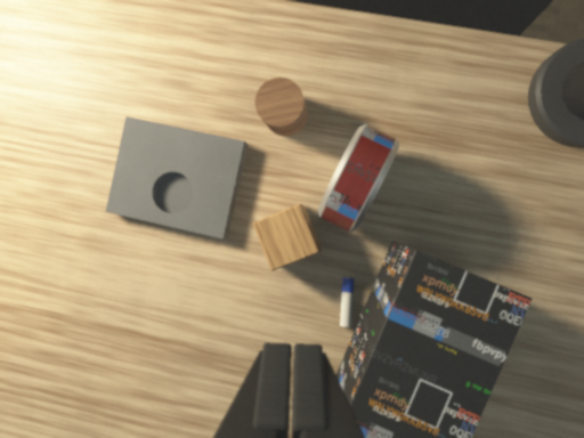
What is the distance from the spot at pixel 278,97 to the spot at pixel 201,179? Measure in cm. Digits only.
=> 10.4
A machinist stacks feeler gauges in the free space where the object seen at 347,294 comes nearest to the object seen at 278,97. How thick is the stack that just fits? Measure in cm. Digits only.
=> 13.8
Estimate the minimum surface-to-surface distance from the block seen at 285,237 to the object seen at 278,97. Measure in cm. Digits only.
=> 6.5
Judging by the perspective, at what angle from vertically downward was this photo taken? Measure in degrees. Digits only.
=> 6
